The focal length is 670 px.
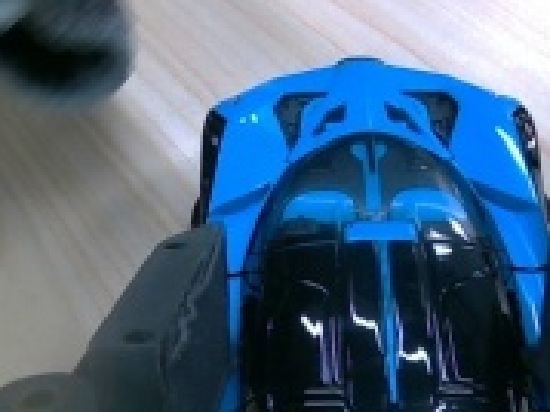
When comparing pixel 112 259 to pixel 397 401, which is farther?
pixel 112 259

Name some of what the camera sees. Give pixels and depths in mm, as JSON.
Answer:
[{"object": "blue toy car", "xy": [376, 318], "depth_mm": 83}]

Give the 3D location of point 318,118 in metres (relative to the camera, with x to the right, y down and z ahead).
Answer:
(0.009, -0.017, 0.130)

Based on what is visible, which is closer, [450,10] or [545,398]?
[545,398]

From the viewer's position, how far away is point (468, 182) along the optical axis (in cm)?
11.5

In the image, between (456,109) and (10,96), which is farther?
(10,96)

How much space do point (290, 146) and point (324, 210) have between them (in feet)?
0.08

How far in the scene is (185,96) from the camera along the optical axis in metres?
0.18

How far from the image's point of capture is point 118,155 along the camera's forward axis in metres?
0.17

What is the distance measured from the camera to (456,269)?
0.09 meters

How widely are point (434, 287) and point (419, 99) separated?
0.06 meters

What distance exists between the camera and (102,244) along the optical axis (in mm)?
151

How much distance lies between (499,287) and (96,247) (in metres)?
0.09

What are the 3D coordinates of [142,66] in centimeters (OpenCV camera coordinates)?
(-3.5, -3.8, 18.6)

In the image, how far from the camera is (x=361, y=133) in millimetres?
123

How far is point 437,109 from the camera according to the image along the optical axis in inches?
5.19

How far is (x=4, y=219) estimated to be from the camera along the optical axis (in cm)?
15.8
